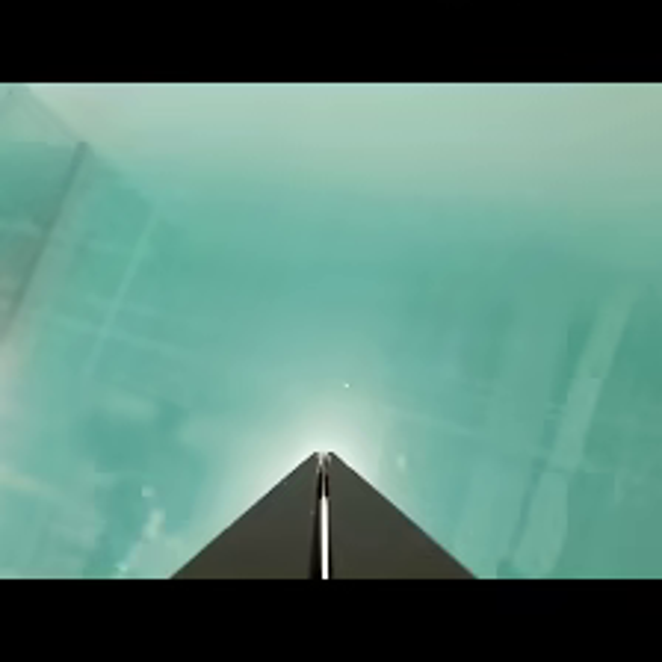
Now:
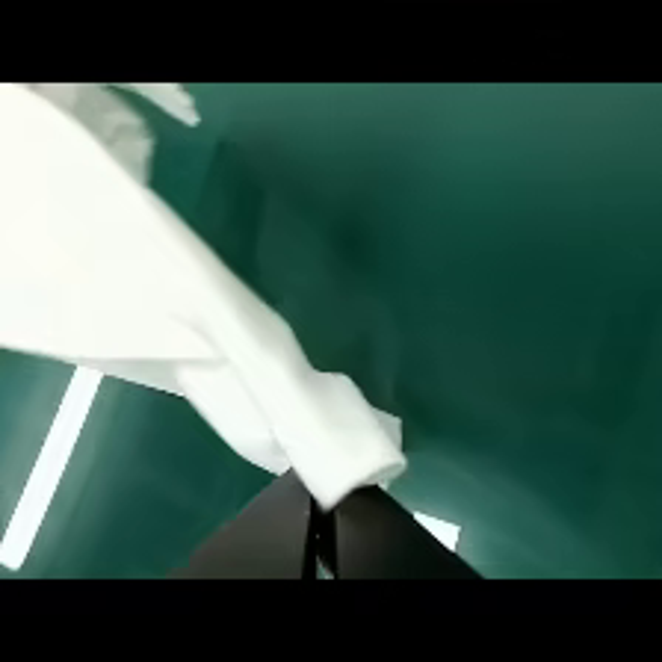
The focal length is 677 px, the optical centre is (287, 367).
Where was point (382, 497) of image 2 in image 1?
on the gripper
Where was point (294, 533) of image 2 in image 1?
on the gripper
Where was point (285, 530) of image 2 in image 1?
on the gripper
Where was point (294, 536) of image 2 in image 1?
on the gripper
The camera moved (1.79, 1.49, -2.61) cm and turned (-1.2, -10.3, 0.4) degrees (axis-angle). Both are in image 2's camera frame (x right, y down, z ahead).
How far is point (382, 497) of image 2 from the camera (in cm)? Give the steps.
Match in image 1: it moves with the camera, so can't triangulate
Depth by eye ≈ 14.0 cm
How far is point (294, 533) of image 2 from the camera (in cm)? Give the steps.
Match in image 1: it moves with the camera, so can't triangulate
Depth by eye ≈ 12.5 cm
